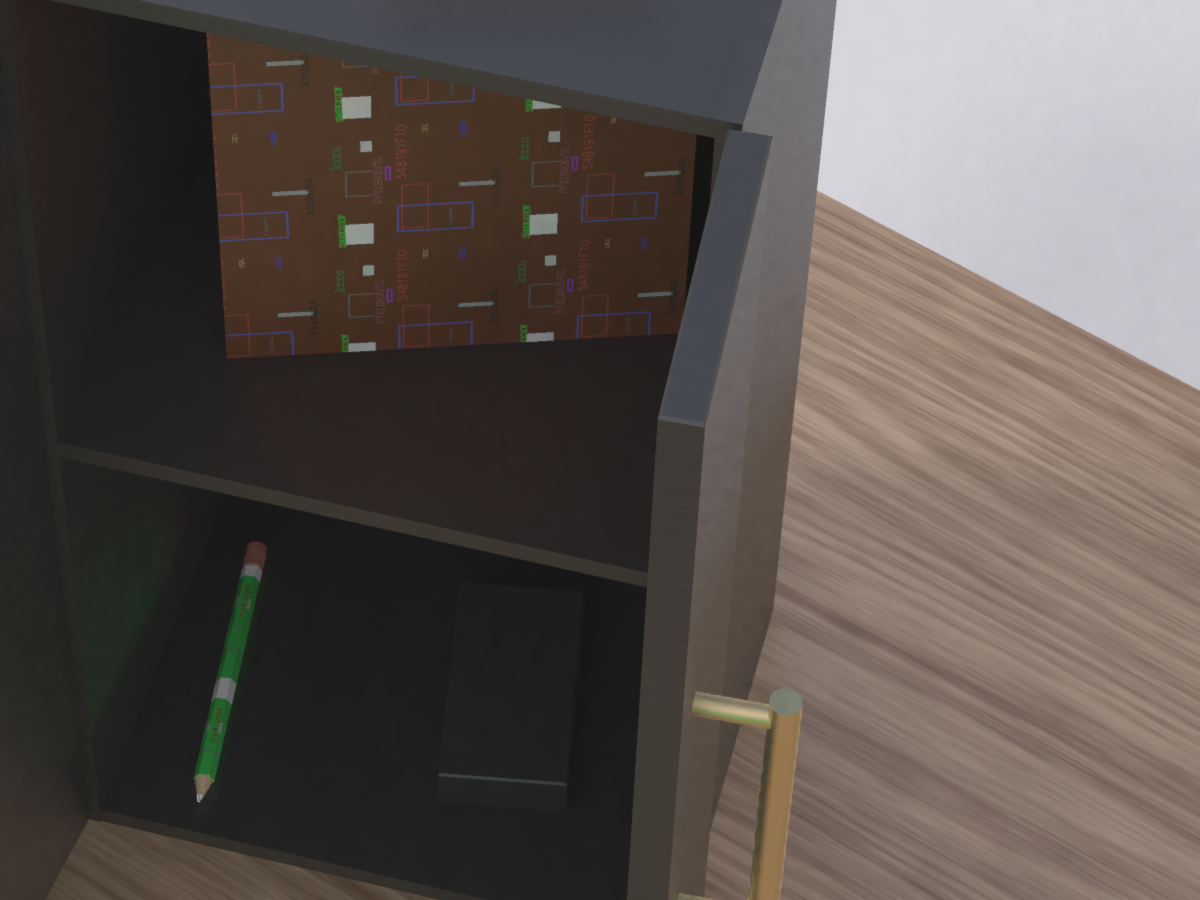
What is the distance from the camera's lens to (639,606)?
177.2cm

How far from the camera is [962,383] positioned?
6.115 ft

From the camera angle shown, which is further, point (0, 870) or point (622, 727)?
point (622, 727)

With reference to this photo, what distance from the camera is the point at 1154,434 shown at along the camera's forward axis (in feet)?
6.067

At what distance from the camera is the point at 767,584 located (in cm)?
172.9

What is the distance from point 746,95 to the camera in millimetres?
1304

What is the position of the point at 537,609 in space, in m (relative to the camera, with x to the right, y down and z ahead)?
(-0.026, 0.066, 1.744)

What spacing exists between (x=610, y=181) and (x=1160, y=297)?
1.379 metres

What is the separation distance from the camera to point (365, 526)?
5.886ft

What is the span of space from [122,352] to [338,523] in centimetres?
26.9

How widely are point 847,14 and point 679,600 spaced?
1721 millimetres

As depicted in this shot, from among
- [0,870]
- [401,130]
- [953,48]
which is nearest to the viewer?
[401,130]

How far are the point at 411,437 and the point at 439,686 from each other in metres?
0.245

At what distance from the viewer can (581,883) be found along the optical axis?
1.685 meters

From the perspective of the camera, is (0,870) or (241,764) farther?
(241,764)

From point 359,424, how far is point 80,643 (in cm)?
16.4

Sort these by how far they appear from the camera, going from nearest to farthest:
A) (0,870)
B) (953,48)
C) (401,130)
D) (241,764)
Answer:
(401,130)
(0,870)
(241,764)
(953,48)

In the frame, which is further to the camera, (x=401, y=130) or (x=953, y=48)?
(x=953, y=48)

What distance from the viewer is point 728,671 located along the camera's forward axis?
1.641 metres

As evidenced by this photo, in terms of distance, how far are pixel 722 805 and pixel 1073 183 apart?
123.0 centimetres

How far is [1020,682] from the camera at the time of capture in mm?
1764

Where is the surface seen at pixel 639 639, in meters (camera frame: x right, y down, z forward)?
(0.017, 0.079, 1.761)

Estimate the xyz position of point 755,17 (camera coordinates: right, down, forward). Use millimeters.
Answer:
(49, -136, 1325)
